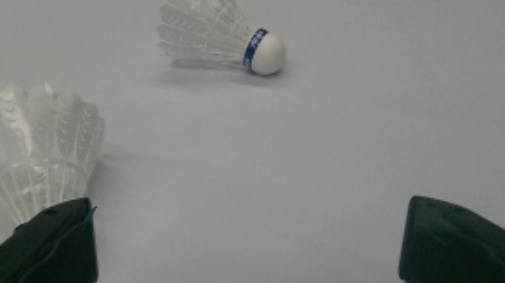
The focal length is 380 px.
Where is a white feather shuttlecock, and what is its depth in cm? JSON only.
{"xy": [207, 33], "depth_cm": 24.1}
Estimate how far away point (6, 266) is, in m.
0.066
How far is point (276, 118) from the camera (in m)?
0.223
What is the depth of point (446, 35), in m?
0.270
